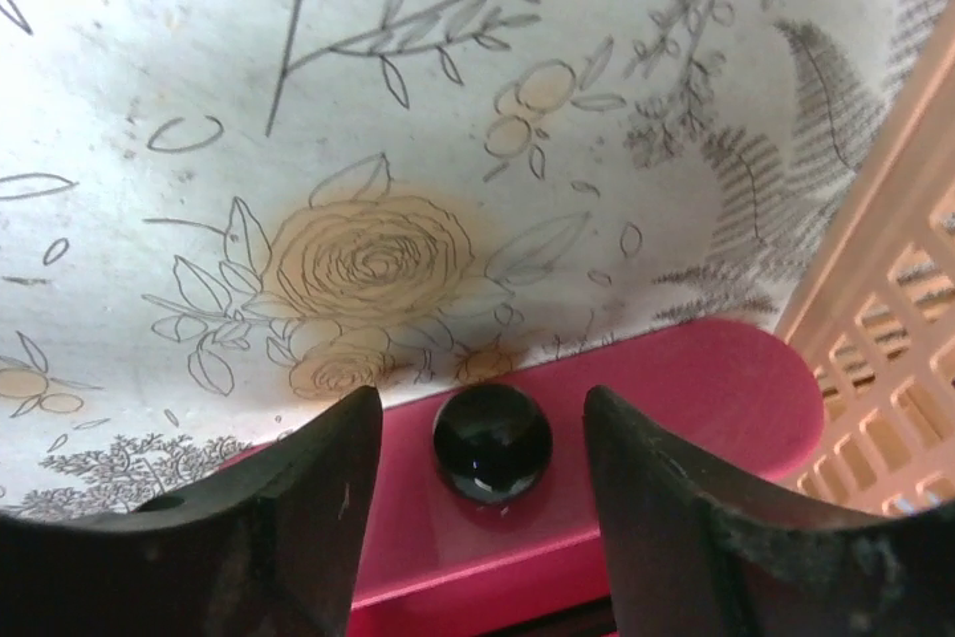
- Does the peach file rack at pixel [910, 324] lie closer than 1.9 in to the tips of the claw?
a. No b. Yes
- a.
